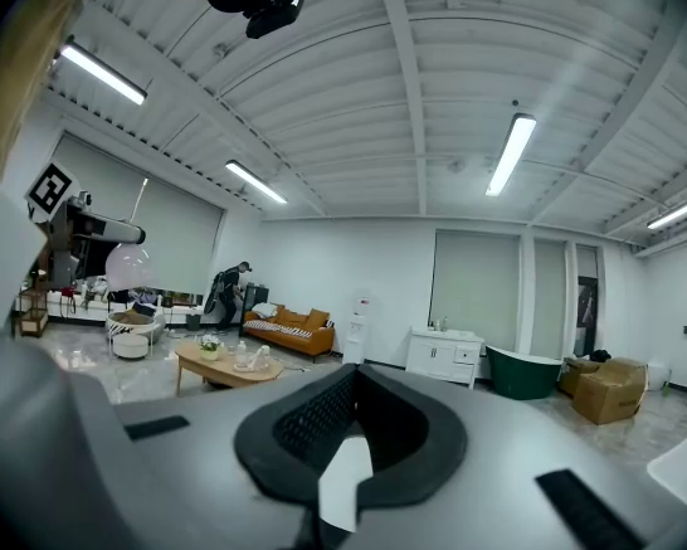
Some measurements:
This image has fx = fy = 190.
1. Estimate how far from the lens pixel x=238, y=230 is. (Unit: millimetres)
4086 millimetres
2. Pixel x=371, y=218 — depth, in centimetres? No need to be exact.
354 centimetres
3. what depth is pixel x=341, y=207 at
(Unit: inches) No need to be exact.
144 inches
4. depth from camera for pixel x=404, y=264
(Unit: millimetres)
3161 millimetres
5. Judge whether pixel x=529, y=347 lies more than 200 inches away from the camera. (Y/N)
N
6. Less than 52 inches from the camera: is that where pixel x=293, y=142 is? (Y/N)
N
